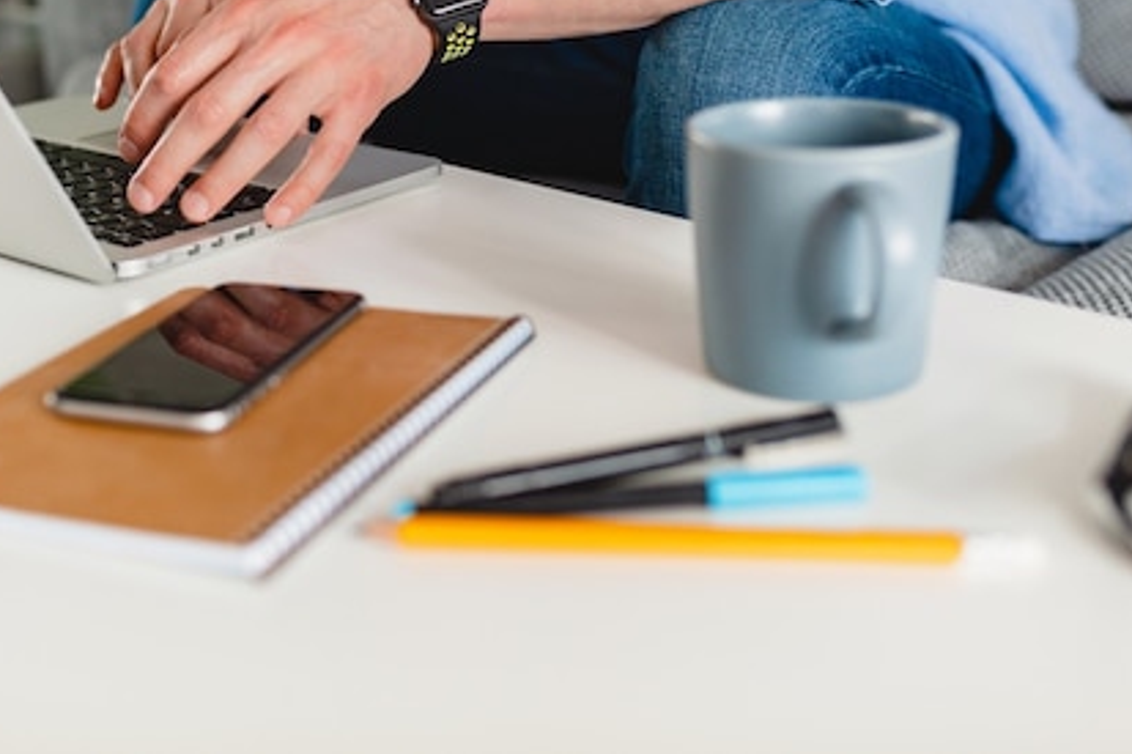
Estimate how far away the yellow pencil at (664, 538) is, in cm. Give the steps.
Edges: (369, 530), (1042, 550)
Physical size parallel to the image plane ≈ 18.7 cm
Size in pixels = √((1042 - 369)² + (550 - 530)²) = 673 px
Focal length ≈ 1600 px
Depth = focal length × physical size / size in pixels = 1600 × 18.7 / 673 = 44.5 cm
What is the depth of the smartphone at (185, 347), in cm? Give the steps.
Edges: (47, 403), (362, 298)
Physical size parallel to the image plane ≈ 11.2 cm
Size in pixels = √((362 - 47)² + (403 - 298)²) = 332 px
Depth = focal length × physical size / size in pixels = 1600 × 11.2 / 332 = 54.0 cm
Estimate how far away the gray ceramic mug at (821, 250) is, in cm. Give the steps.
Edges: (821, 98), (821, 403)
Physical size parallel to the image plane ≈ 9.9 cm
Size in pixels = 403 - 98 = 305 px
Depth = focal length × physical size / size in pixels = 1600 × 9.9 / 305 = 51.9 cm
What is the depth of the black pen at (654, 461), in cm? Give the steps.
Edges: (421, 500), (840, 421)
Physical size parallel to the image plane ≈ 12.6 cm
Size in pixels = √((840 - 421)² + (500 - 421)²) = 426 px
Depth = focal length × physical size / size in pixels = 1600 × 12.6 / 426 = 47.3 cm
